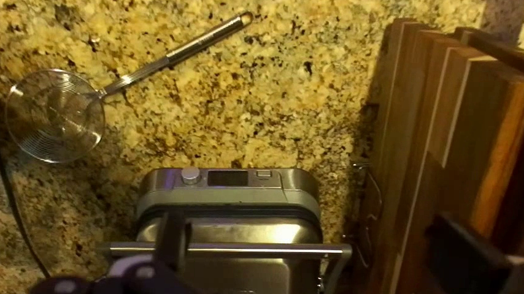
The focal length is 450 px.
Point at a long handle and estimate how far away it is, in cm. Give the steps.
Position in the image: (238, 22)
Endpoints: (100, 96), (252, 15)
Apparent size = sqrt((252 - 100)^2 + (96 - 15)^2) = 172 px
Physical size ≈ 26.0 cm
Distance = focal length * physical size / apparent size = 450 * 26.0 / 172 = 68.0 cm
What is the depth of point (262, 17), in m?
0.638
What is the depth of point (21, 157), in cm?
76.2
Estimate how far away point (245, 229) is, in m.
0.666
